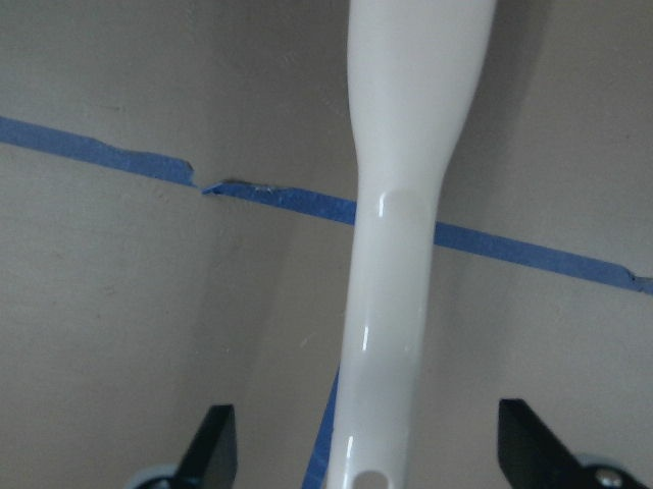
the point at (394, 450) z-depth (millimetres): 137
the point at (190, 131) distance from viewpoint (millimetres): 183
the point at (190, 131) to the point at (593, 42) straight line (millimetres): 154
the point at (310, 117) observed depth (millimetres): 182
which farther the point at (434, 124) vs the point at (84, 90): point at (84, 90)
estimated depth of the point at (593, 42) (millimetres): 172
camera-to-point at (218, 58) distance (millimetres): 174
